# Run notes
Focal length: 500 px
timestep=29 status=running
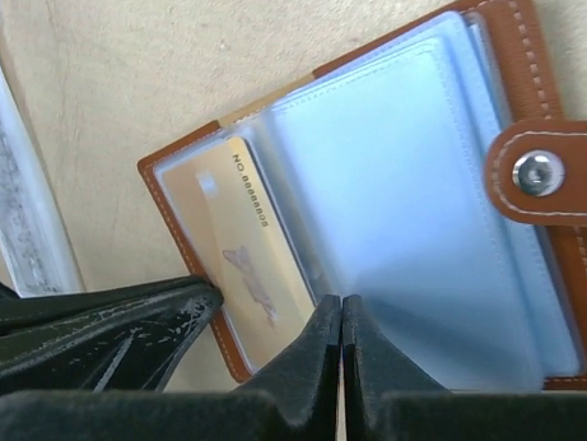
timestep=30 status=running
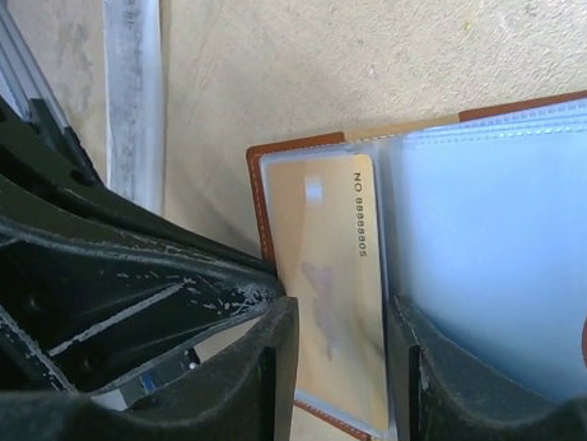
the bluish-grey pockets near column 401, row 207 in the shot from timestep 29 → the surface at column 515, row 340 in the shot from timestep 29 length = 4.7 cm
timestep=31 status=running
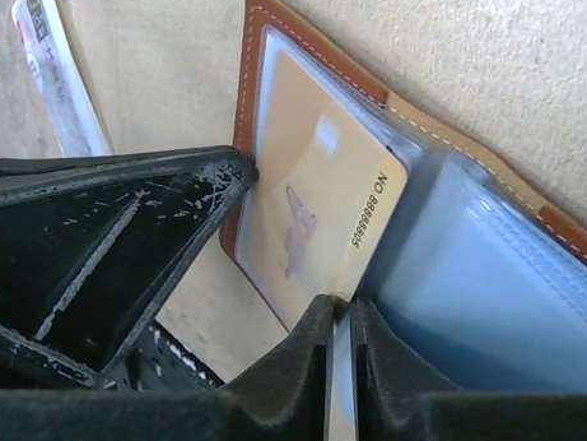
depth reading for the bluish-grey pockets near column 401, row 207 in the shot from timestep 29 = 13.5 cm
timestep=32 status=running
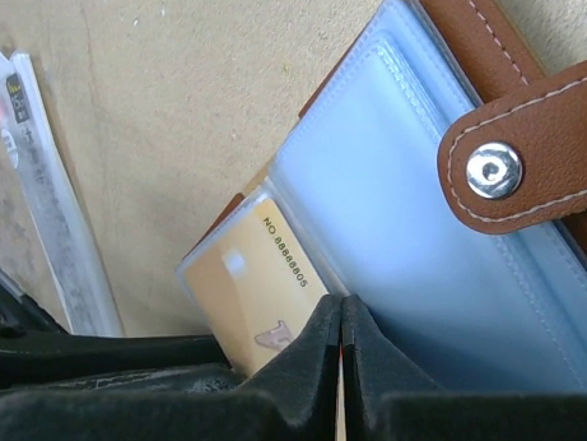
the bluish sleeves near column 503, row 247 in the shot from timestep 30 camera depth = 10.8 cm
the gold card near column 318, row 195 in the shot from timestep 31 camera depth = 14.1 cm
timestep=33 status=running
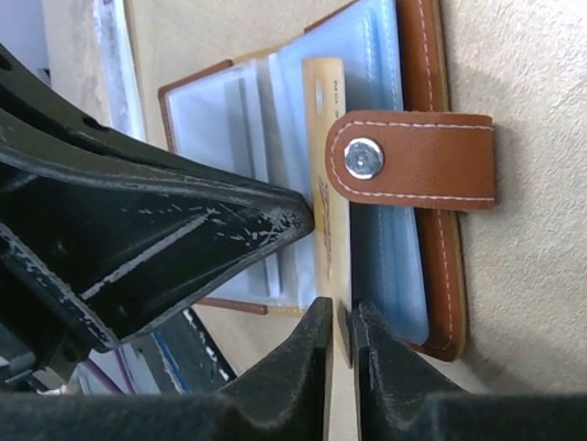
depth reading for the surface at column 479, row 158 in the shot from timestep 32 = 8.3 cm
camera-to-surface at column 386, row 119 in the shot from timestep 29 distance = 13.0 cm
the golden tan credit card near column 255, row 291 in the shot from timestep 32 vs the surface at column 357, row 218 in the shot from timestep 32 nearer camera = the surface at column 357, row 218 in the shot from timestep 32
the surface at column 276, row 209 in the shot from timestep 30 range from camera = 18.1 cm
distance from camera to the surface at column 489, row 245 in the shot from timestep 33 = 12.3 cm
